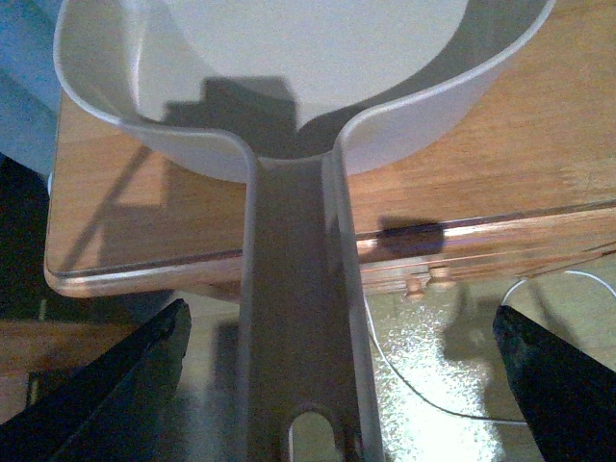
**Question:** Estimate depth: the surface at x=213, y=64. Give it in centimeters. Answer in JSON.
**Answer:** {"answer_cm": 21.5}

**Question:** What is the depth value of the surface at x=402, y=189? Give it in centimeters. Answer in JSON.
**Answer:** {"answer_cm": 18.3}

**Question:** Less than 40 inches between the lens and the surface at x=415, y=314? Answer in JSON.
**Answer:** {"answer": true}

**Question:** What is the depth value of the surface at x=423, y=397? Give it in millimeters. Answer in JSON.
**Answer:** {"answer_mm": 619}

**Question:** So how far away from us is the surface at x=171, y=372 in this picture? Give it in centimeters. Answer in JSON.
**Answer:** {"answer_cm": 9.0}

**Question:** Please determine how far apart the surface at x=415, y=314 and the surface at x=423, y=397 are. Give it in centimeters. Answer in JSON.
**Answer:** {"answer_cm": 13.2}

